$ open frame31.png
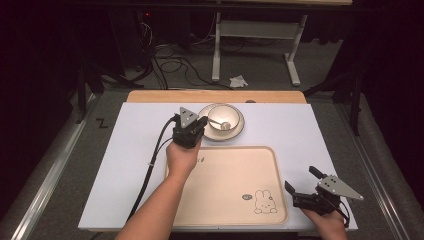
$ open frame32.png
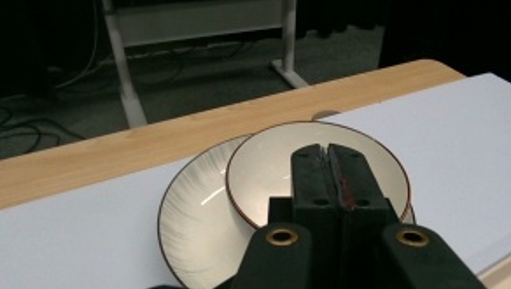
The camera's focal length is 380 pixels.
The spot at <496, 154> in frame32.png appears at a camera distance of 14.3 in.
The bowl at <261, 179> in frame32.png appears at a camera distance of 10.4 in.
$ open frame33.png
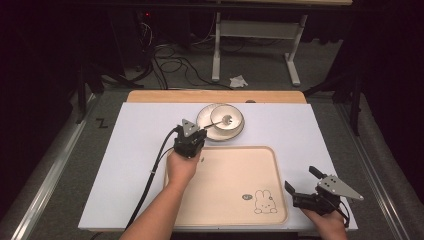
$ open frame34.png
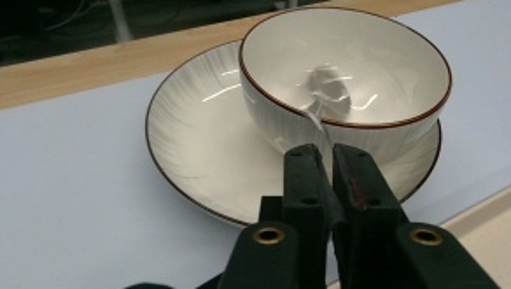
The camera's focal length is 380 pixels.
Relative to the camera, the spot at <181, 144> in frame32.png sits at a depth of 16.4 in.
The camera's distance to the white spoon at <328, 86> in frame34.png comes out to 9.3 in.
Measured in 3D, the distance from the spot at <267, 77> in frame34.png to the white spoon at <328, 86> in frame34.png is 1.5 in.
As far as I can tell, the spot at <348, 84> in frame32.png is 20.5 in from the camera.
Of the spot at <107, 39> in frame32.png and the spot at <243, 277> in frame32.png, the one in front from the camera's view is the spot at <243, 277> in frame32.png.
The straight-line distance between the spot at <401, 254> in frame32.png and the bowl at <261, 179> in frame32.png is 7.9 in.
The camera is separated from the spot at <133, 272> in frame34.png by 7.8 in.
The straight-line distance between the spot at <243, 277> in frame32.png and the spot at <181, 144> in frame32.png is 14.3 in.
